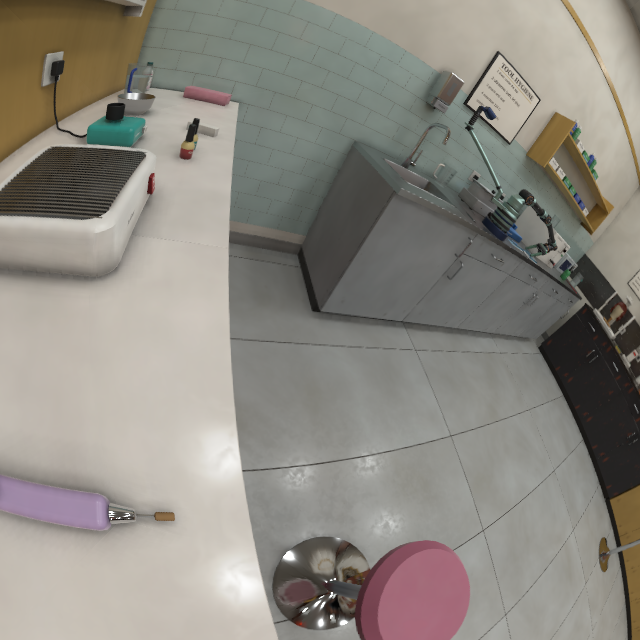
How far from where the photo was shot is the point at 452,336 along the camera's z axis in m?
2.164

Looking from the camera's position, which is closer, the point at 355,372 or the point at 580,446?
the point at 355,372

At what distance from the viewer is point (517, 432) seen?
1.767 meters

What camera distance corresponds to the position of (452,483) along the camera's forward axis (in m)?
1.278

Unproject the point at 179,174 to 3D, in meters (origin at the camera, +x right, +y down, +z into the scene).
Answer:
(-0.269, -0.278, 0.471)

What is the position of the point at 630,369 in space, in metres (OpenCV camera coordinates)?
(3.695, 0.589, 2.053)

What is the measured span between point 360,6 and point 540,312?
112.58 inches

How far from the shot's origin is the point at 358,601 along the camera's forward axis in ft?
1.324

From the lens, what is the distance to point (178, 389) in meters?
0.240

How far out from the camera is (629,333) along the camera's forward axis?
2.134m

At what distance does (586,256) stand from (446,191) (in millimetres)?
3018

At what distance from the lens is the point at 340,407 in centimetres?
133.4

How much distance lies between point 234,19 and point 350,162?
0.969 m

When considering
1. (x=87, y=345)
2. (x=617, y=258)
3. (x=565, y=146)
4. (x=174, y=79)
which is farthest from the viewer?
(x=617, y=258)

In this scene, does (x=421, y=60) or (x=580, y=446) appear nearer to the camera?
(x=421, y=60)

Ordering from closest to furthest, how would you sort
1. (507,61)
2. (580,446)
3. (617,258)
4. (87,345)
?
(87,345) → (507,61) → (580,446) → (617,258)

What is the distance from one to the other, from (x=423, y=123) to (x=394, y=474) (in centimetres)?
186.2

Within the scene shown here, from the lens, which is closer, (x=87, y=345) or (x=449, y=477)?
(x=87, y=345)

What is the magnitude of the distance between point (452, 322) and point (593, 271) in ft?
9.036

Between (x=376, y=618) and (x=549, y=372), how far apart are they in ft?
11.582

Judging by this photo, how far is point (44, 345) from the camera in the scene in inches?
7.63

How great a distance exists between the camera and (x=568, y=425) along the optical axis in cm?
221.2

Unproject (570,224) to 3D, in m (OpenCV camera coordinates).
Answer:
(2.707, -1.032, 2.245)
